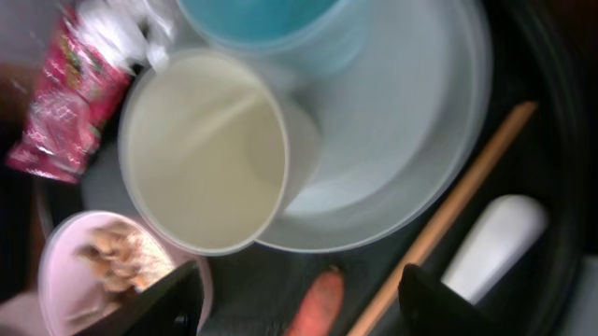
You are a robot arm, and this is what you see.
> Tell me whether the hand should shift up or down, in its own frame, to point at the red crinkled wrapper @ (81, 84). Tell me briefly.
Move the gripper up.
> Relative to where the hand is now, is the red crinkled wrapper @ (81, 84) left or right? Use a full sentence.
The side of the gripper that the red crinkled wrapper @ (81, 84) is on is the left.
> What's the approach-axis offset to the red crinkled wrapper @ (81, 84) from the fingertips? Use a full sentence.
Along the gripper's pointing direction, the red crinkled wrapper @ (81, 84) lies ahead of the fingertips by 15.1 cm.
